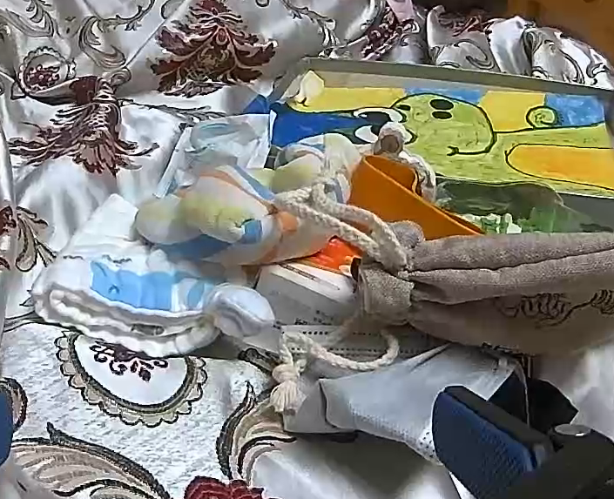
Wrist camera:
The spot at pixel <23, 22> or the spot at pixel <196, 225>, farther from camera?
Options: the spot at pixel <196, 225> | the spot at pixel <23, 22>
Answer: the spot at pixel <23, 22>
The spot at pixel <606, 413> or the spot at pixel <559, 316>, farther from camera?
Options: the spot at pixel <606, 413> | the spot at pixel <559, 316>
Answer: the spot at pixel <606, 413>
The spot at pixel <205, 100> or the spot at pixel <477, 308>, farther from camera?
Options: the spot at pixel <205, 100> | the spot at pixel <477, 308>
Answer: the spot at pixel <205, 100>
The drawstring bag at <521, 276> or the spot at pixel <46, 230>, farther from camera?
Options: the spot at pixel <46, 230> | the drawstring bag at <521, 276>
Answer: the spot at pixel <46, 230>
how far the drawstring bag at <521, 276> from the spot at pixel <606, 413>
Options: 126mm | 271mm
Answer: 126mm
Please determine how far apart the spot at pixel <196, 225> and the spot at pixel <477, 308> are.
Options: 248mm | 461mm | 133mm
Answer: 133mm
